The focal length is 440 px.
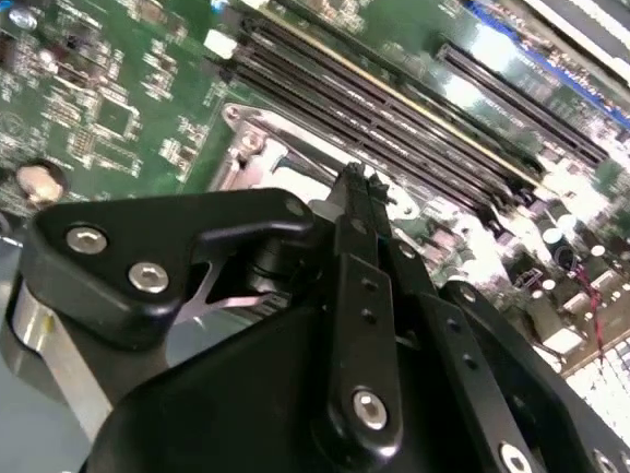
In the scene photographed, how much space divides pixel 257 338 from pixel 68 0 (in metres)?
0.165

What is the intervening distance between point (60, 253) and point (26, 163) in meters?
0.171

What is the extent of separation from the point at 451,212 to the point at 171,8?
0.152 meters

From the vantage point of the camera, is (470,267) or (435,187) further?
(470,267)

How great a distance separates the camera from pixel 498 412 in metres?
0.073

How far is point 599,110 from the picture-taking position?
0.179 metres

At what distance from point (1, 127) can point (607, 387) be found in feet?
1.018

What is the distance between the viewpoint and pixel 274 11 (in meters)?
0.160

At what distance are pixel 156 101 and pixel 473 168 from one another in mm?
144

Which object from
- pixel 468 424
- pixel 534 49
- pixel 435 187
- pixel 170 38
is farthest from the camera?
pixel 435 187

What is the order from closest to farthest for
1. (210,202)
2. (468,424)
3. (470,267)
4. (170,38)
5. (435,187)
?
1. (468,424)
2. (210,202)
3. (170,38)
4. (435,187)
5. (470,267)

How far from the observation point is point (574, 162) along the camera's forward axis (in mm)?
193

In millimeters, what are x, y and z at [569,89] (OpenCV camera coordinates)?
(105, -61, 174)

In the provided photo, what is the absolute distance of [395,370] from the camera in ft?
0.237

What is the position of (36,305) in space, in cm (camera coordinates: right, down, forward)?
(-4.7, 1.1, 7.3)

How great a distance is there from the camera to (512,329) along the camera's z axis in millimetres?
111

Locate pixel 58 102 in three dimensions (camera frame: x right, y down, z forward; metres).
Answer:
(-0.113, -0.059, 0.189)

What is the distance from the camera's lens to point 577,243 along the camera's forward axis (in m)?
0.217

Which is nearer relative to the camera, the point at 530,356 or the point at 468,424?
the point at 468,424

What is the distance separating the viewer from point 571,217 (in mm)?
202

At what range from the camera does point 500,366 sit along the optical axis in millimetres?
99

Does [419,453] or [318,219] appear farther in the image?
[318,219]

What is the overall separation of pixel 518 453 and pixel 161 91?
180 mm
